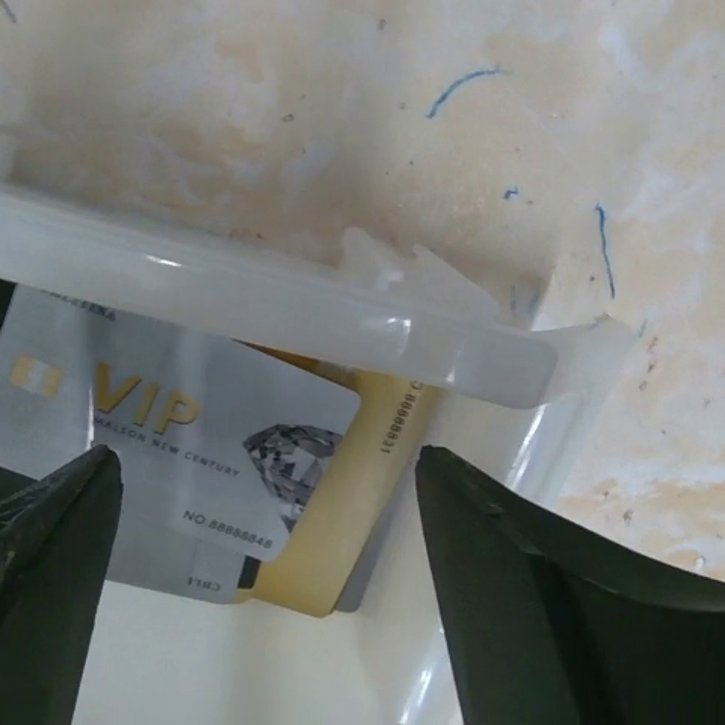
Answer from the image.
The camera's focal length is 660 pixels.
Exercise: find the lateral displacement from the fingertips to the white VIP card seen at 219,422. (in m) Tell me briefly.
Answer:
About 0.013 m left.
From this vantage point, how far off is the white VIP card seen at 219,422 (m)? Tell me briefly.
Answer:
Around 0.162 m.
